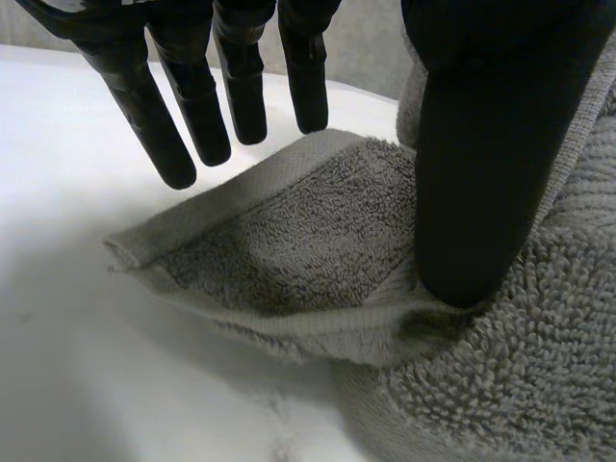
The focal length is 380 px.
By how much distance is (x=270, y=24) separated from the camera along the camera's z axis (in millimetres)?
762

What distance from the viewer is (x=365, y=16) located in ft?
3.01

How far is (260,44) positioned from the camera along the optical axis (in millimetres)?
771

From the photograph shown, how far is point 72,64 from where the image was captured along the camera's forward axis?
490 mm

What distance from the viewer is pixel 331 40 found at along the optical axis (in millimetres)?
886

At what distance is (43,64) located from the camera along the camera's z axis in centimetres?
45.2
